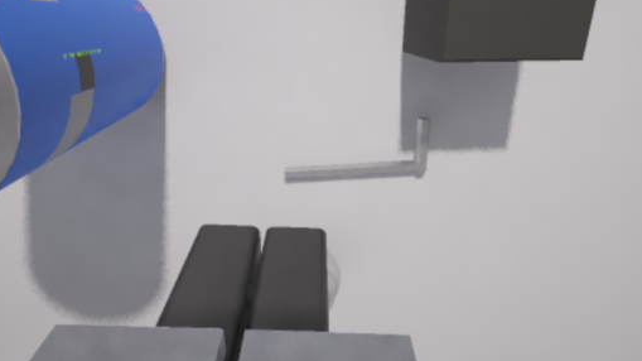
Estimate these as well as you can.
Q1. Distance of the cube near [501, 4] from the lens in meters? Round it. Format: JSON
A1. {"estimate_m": 0.15}

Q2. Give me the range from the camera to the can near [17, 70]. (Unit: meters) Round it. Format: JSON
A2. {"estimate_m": 0.09}

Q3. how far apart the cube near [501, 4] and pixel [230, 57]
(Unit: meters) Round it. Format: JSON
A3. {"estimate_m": 0.12}

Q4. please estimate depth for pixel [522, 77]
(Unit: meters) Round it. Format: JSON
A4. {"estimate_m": 0.22}

